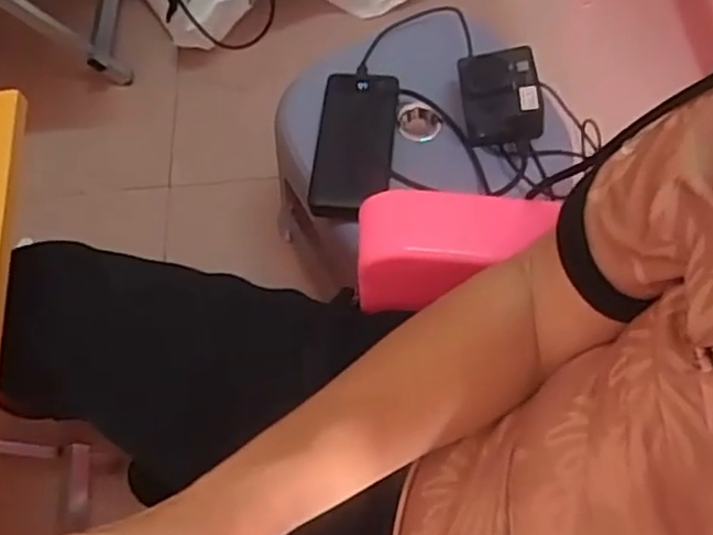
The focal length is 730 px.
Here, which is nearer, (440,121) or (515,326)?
(515,326)

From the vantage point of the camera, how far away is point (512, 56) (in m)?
0.68

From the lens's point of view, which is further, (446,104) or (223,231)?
(223,231)

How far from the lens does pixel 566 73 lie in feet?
3.93

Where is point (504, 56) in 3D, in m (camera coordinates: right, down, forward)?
(0.138, -0.197, 0.683)

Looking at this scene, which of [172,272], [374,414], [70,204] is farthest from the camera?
[70,204]

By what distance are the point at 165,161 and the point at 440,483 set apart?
0.81m

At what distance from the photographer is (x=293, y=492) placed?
1.083 ft

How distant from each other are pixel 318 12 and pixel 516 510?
3.159 ft

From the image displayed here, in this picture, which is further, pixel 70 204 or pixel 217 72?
pixel 217 72

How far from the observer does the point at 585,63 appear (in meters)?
1.19

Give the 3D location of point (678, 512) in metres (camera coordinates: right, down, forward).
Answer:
(0.119, 0.090, 0.270)

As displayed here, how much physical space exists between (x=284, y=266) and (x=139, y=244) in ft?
0.72

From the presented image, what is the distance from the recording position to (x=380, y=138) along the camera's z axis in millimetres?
701

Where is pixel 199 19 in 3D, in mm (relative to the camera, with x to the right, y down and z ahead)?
(-221, -349, 1029)

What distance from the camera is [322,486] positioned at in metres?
0.34

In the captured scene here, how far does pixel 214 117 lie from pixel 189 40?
117 mm

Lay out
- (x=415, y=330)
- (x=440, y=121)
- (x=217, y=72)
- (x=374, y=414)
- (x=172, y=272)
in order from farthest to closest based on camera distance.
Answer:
(x=217, y=72)
(x=440, y=121)
(x=172, y=272)
(x=415, y=330)
(x=374, y=414)

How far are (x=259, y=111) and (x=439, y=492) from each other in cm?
84.4

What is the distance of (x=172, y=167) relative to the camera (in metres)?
1.08

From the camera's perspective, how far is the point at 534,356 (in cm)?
39.5

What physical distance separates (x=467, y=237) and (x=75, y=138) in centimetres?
79.9

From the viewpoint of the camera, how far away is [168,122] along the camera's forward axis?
3.661 ft
